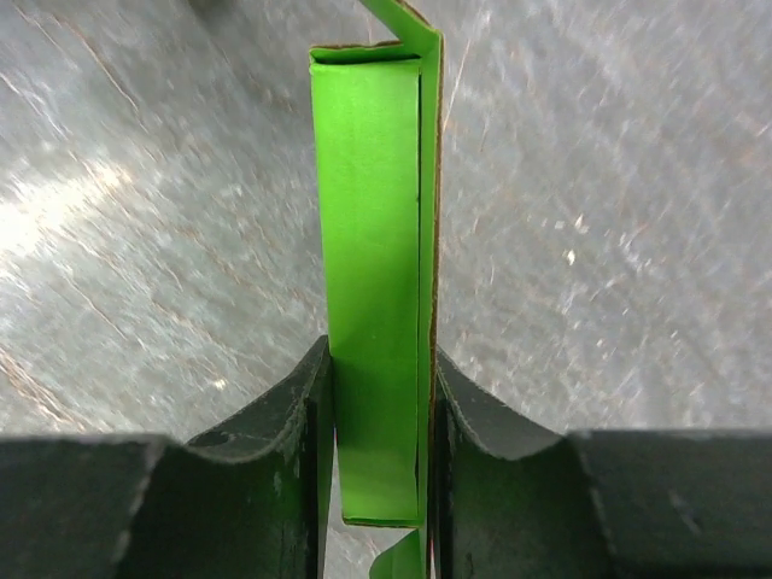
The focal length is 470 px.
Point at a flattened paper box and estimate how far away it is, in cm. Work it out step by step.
Position in the image: (375, 241)
Edge pixels: (325, 287), (435, 290)
Span in the image = √((435 - 325)² + (290 - 287)²) = 110 px
True span ≈ 2.6 cm
Distance from the camera = focal length × true span / span in the image = 470 × 2.6 / 110 = 11.1 cm
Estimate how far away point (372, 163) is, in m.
0.101
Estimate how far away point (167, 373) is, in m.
0.219
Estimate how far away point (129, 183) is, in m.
0.213
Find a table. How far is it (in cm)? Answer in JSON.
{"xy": [146, 181], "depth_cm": 21.6}
